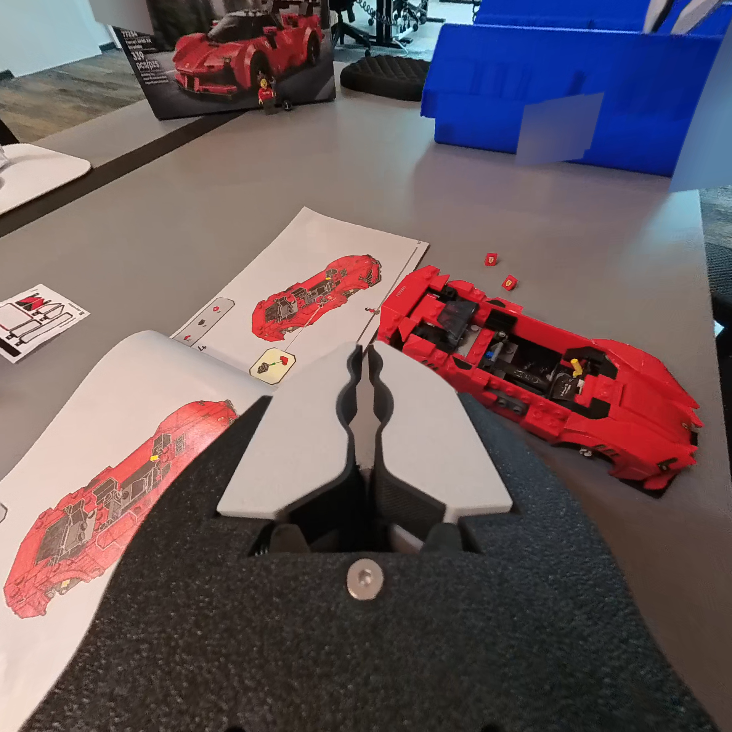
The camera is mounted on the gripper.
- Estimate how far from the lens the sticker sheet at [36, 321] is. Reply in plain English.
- Close to 22.1 centimetres.
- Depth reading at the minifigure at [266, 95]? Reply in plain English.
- Around 42.4 centimetres.
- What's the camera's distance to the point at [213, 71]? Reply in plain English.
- About 41.0 centimetres.
